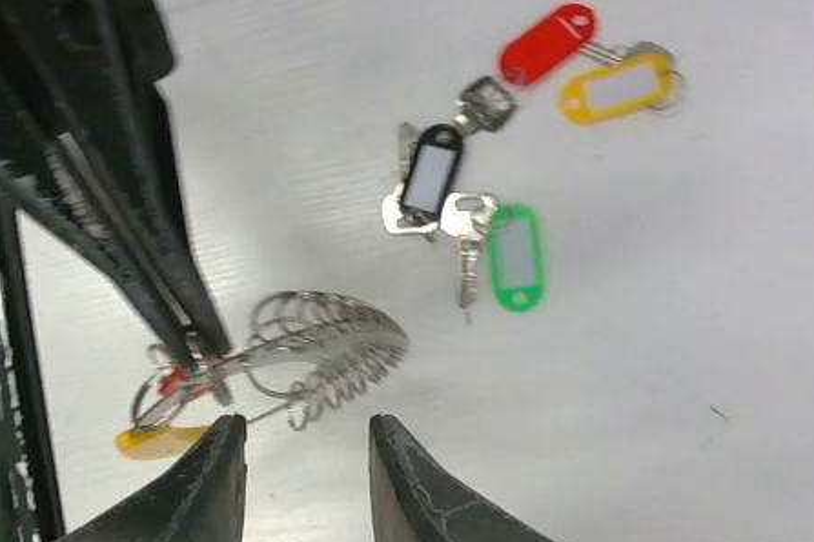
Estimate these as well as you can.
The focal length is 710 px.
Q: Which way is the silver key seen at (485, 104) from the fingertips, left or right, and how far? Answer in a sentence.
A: The side offset from the fingertips to the silver key seen at (485, 104) works out to 7.9 cm to the right.
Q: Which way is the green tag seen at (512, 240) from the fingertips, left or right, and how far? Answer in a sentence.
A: The side offset from the fingertips to the green tag seen at (512, 240) works out to 9.0 cm to the right.
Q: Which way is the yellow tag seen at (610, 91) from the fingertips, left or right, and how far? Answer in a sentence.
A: The side offset from the fingertips to the yellow tag seen at (610, 91) works out to 13.4 cm to the right.
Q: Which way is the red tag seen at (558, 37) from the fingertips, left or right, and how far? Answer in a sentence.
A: The side offset from the fingertips to the red tag seen at (558, 37) works out to 11.1 cm to the right.
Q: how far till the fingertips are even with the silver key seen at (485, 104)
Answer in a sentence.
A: Moving straight along its axis, the tool tip reaches the level of the silver key seen at (485, 104) after 20.8 cm.
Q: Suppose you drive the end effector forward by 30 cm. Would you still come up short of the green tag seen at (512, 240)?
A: No.
